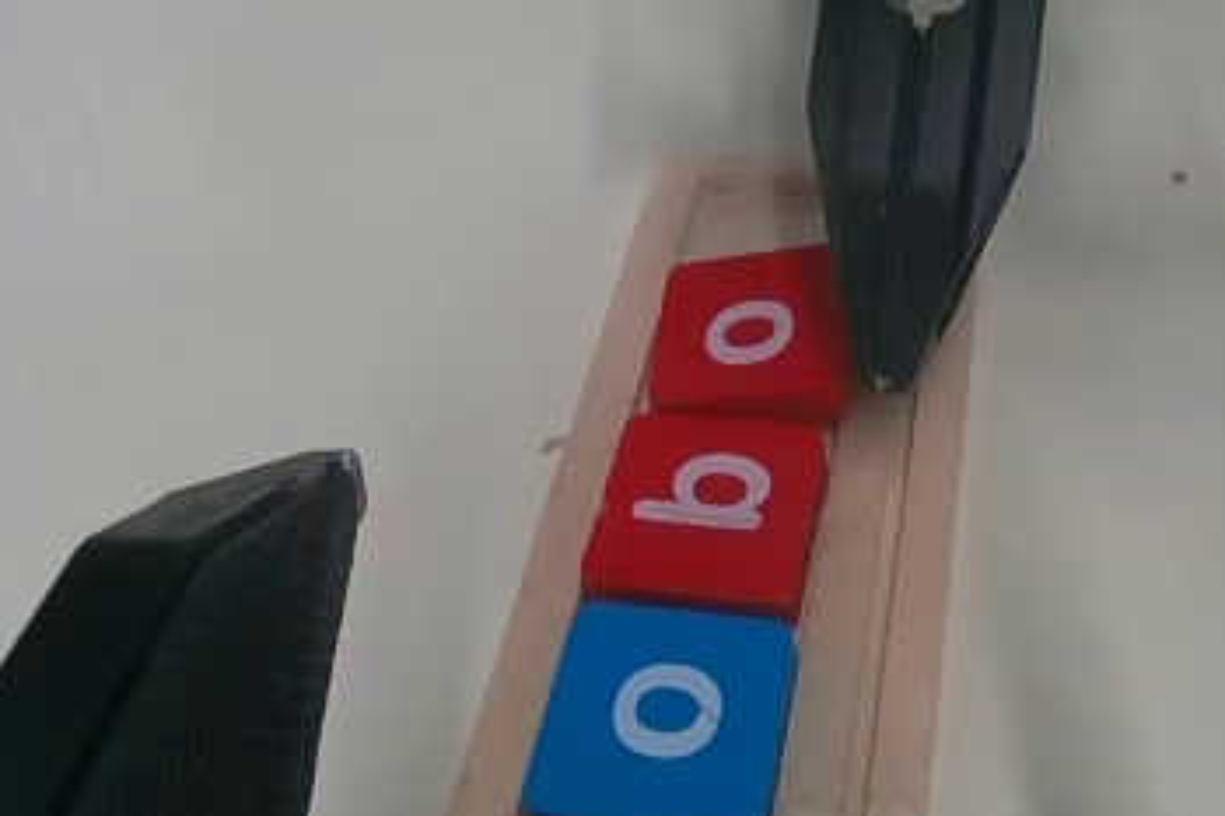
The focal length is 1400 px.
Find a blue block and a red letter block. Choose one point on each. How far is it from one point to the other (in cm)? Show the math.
Blue block: pixel (666, 712), depth ≈ 17.5 cm
Red letter block: pixel (712, 495), depth ≈ 19.6 cm
Offset in the image plane ≈ 2.6 cm
Depth offset = 19.6 - 17.5 = 2.1 cm
Straight-line distance = √(offset in the image plane² + depth offset²) = √(2.6² + 2.1²) = 3.3 cm
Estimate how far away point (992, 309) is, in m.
0.229
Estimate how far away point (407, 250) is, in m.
0.257
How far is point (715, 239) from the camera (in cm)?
24.7
